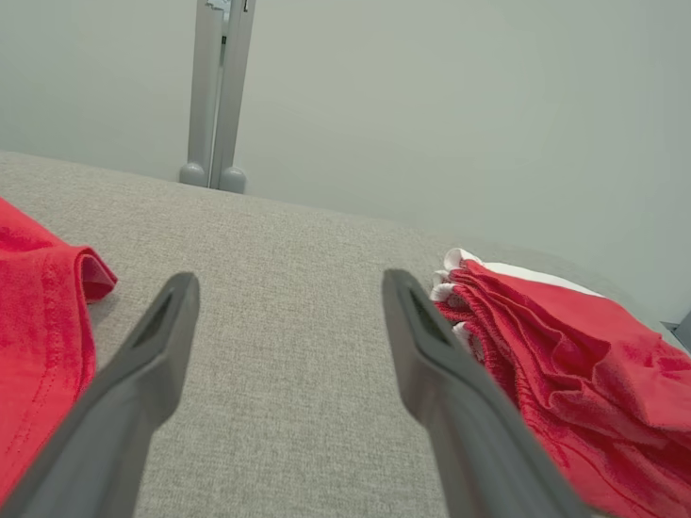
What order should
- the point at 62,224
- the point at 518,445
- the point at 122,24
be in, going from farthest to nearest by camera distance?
the point at 122,24 → the point at 62,224 → the point at 518,445

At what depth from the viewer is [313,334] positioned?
0.266 meters

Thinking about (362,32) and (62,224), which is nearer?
(62,224)

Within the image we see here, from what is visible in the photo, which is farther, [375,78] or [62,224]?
[375,78]

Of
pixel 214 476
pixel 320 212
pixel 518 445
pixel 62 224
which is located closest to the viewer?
pixel 518 445

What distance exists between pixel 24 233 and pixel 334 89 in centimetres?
48.3

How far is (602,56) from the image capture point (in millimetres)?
615

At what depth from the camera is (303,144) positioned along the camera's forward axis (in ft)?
2.153

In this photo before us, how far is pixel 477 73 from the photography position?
617 millimetres

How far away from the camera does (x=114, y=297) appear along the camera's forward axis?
241mm

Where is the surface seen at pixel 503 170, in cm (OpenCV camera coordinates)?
(22.0, -12.5, 68.8)

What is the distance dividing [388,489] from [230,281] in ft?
0.480

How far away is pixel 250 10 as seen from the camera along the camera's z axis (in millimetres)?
563

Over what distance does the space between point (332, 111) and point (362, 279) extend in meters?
0.375

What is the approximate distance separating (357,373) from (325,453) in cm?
5.3

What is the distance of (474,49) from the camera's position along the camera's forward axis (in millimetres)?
602

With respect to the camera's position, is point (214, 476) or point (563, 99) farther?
point (563, 99)

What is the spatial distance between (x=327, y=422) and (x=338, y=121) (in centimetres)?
49.9

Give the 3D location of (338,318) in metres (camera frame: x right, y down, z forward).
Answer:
(-0.004, 0.036, 0.284)

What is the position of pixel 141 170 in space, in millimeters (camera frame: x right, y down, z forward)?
(-303, -132, 650)

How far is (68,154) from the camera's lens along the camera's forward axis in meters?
0.625

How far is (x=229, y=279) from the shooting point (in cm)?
28.5

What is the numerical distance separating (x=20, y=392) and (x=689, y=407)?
0.305 meters
